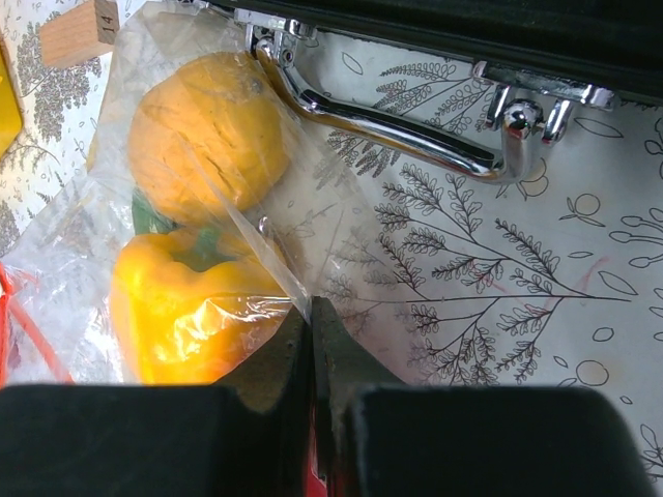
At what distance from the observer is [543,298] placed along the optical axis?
0.152 meters

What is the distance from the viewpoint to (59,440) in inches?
1.21

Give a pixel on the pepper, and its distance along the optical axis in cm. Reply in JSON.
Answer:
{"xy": [183, 311], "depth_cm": 14.7}

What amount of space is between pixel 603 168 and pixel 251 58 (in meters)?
0.125

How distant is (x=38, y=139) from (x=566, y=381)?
39.6 centimetres

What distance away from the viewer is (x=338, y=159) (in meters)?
0.191

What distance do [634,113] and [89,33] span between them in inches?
10.94

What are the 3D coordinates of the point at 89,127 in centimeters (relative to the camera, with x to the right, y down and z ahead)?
(-16.7, -8.3, 30.2)

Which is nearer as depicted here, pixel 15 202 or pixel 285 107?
pixel 285 107

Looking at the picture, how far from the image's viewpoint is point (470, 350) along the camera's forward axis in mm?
170

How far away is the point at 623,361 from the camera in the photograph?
14.1cm

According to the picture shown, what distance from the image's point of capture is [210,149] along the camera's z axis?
162 mm

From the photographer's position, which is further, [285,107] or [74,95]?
[74,95]

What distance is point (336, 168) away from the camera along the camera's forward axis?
192mm

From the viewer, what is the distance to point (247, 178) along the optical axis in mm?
168

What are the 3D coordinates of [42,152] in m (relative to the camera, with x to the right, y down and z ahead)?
(-0.232, -0.077, 0.350)

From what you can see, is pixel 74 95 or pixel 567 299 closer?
pixel 567 299

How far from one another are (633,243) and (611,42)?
6.4 cm

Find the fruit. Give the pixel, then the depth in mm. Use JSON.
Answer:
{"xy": [203, 135], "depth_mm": 162}
